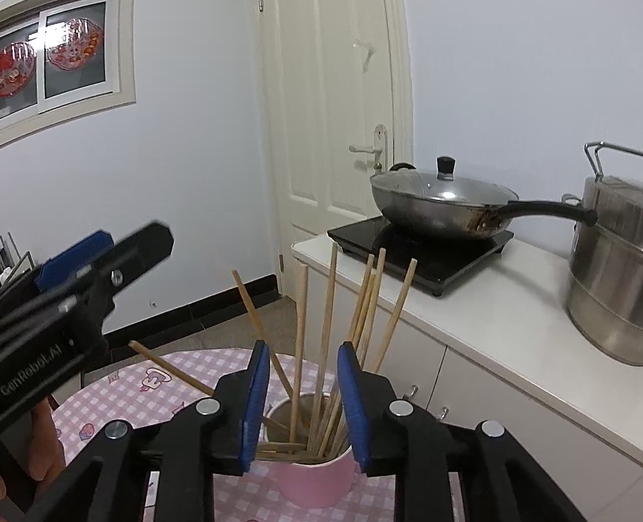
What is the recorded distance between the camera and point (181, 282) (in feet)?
5.315

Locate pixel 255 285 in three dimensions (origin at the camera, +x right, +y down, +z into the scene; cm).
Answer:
(-41.7, 15.1, 190.3)

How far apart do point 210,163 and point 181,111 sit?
331 mm

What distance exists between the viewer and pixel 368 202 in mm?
1142

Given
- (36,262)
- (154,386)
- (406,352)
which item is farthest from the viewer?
(36,262)

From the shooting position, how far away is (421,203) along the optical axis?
1.629 ft

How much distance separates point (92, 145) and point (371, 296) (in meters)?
1.538

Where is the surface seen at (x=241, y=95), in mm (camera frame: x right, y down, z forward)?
(-421, -909, 1462)

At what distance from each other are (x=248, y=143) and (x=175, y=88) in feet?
1.706

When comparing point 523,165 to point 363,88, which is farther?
point 363,88

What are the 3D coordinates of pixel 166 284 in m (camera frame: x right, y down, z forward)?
(-0.864, 0.124, 1.564)

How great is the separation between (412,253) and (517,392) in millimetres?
300

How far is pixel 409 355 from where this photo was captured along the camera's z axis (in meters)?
0.462

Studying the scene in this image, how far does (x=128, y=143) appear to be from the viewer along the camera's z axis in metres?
1.214

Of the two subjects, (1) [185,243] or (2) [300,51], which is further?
(1) [185,243]

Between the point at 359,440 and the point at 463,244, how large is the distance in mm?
552

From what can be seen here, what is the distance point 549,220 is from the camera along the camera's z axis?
0.617 meters

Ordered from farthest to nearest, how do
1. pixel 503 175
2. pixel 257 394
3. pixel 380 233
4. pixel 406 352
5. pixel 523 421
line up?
pixel 503 175
pixel 380 233
pixel 406 352
pixel 523 421
pixel 257 394

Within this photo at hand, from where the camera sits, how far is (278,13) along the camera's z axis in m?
1.152

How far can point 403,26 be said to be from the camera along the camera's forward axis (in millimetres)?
730

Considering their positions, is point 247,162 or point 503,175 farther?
point 247,162

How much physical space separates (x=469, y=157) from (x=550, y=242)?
31.9cm

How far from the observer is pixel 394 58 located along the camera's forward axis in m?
0.813
